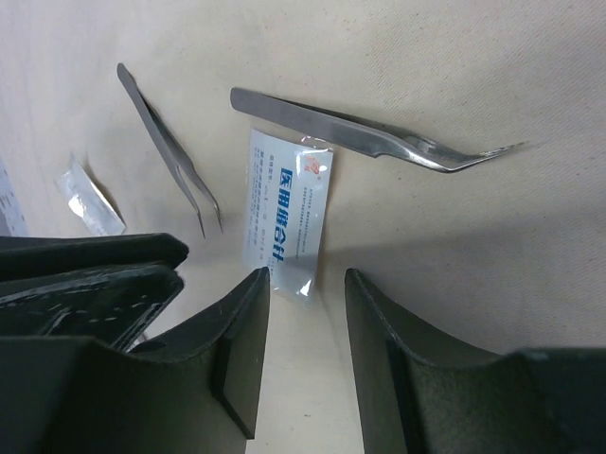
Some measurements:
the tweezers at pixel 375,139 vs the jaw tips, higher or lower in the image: higher
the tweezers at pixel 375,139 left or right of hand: right
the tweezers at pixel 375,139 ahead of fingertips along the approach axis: 0.018 m
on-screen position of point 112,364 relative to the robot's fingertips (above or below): below
